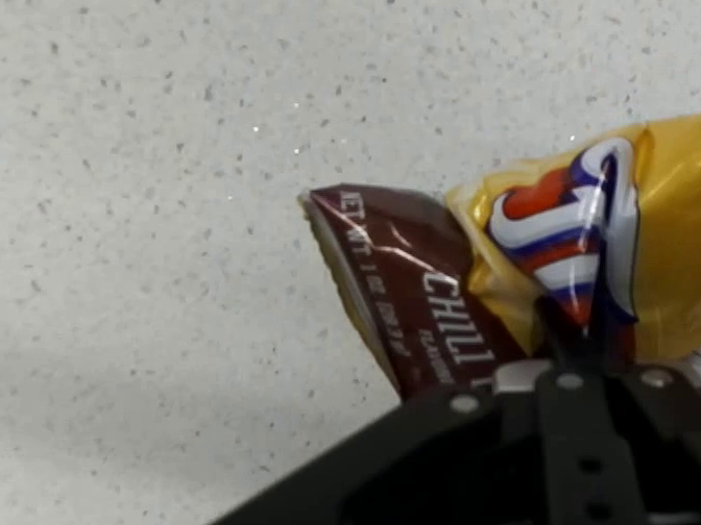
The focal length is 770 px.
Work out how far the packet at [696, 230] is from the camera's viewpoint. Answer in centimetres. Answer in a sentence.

The packet at [696, 230] has a depth from the camera of 13.8 cm.

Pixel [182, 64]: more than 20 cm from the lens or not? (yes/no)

yes

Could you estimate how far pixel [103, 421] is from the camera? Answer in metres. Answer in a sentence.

Pixel [103, 421] sits 0.284 m from the camera.

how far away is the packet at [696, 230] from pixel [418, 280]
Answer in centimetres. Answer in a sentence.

Pixel [418, 280] and the packet at [696, 230] are 5.7 cm apart.

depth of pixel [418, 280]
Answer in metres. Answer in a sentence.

From the lens, pixel [418, 280] is about 0.162 m away.

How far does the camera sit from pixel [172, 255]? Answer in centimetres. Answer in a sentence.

The camera is separated from pixel [172, 255] by 26.7 cm.

